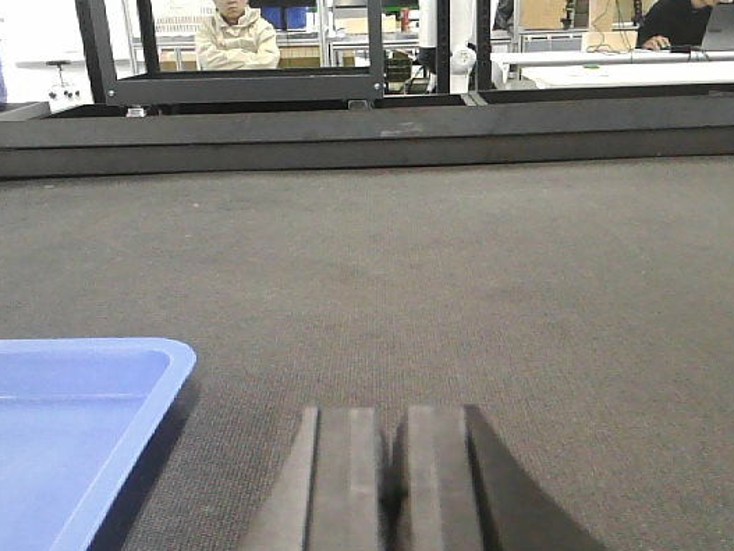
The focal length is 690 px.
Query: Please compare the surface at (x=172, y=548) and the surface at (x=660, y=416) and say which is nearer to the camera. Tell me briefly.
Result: The surface at (x=172, y=548) is closest.
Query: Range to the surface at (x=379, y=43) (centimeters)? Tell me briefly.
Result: Roughly 149.2 centimeters from the viewpoint.
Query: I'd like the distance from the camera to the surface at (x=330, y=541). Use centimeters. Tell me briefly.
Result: 8.4 centimeters.
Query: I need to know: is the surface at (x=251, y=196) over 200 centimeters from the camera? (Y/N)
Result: N.
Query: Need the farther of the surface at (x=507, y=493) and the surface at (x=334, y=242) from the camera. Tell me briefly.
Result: Probably the surface at (x=334, y=242).
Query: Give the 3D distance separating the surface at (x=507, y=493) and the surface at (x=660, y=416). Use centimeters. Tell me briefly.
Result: It comes to 33.2 centimeters.
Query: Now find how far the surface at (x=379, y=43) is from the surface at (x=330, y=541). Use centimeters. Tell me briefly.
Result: Somewhere around 150.7 centimeters.
